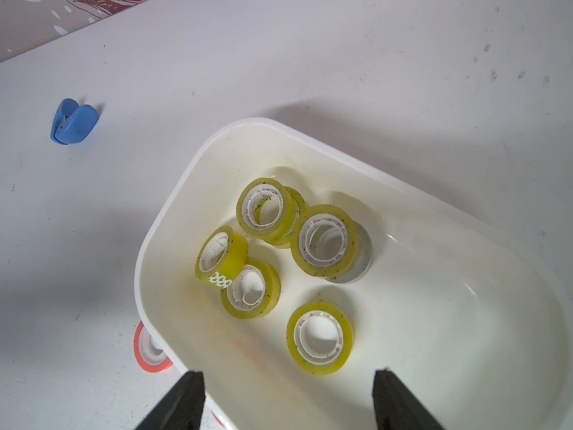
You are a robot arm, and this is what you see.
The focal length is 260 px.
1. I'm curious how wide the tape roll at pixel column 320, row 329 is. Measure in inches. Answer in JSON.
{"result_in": 1.9}
